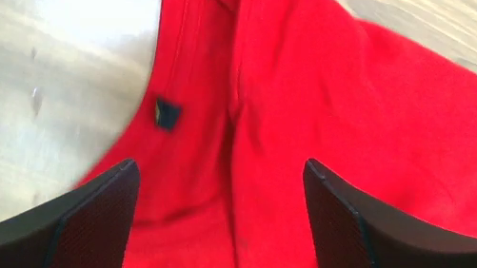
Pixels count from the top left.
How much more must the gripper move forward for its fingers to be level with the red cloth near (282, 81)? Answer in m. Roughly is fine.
0.08 metres
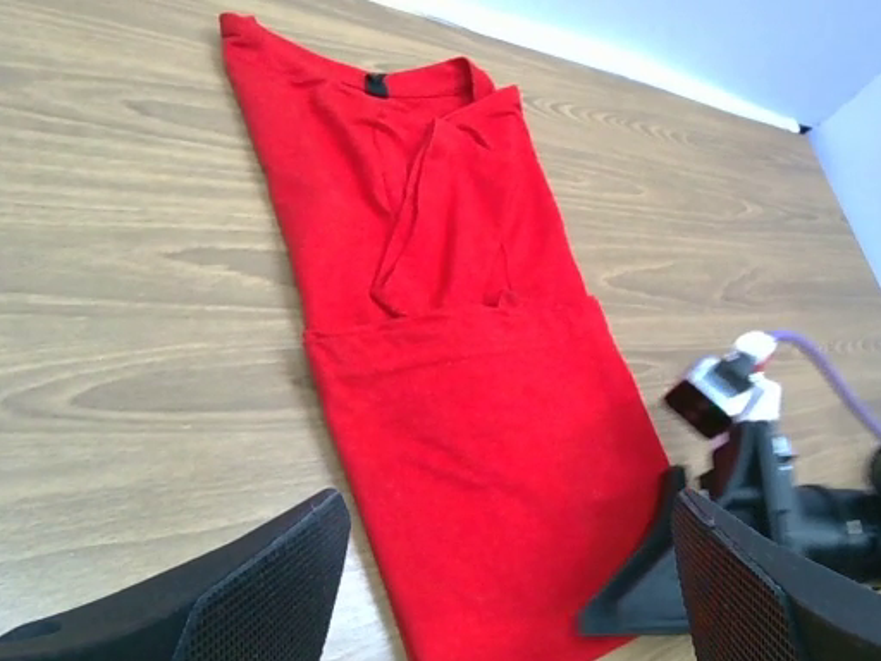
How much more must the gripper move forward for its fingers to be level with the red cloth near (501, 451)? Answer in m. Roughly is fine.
0.15 metres
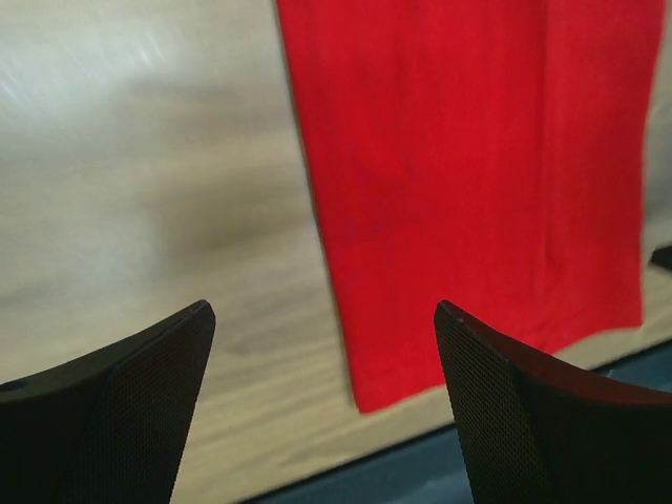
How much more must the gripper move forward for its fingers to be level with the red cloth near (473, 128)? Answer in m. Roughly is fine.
0.11 metres
